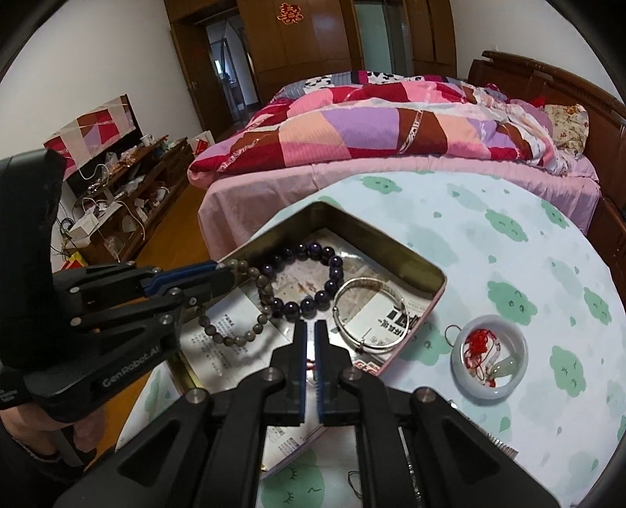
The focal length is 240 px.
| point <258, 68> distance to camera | 86 in |
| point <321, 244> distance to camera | 10 in |
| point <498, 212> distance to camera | 10 in |
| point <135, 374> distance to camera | 3 in |
